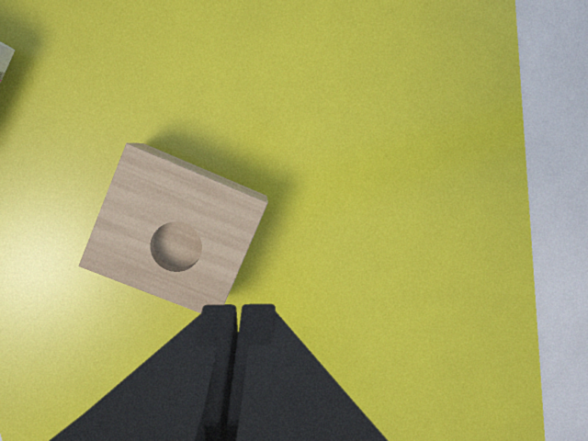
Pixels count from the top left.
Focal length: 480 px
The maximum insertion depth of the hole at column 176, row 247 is 0.4 in.
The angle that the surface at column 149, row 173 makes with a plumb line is 90°.
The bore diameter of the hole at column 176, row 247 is 1.2 in.
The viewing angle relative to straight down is 10°.
